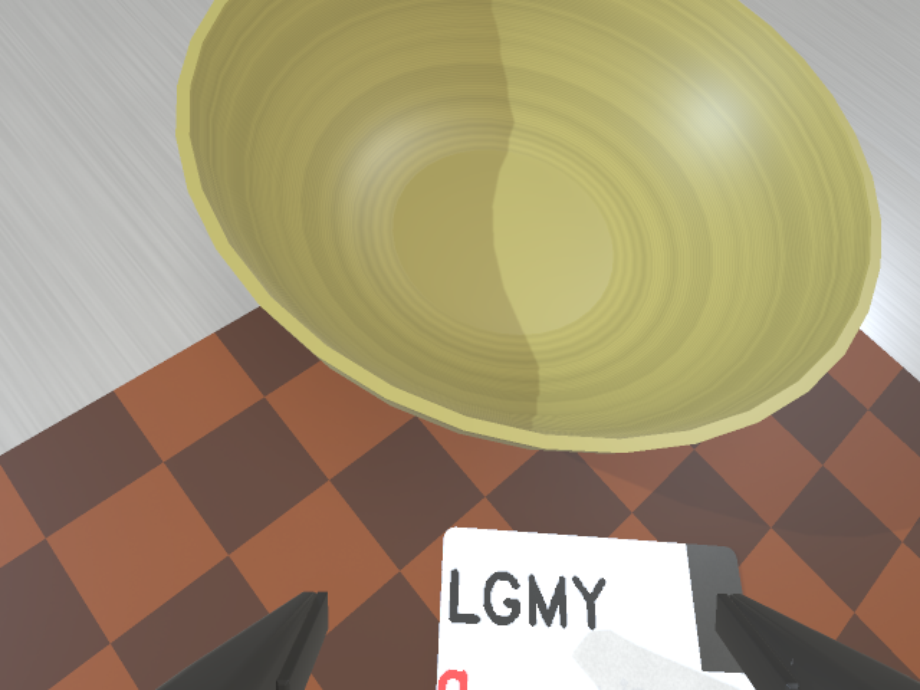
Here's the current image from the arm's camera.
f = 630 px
- the card left/right of gripper: right
- sideways offset of the bowl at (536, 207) from fingertips (millimeters; positive means right): 15
- fingertip-to-surface at (81, 279) displacement (millimeters; count right and up and forward as positive): [-126, 61, 76]
- forward gripper travel left to the bowl (millimeters): 119
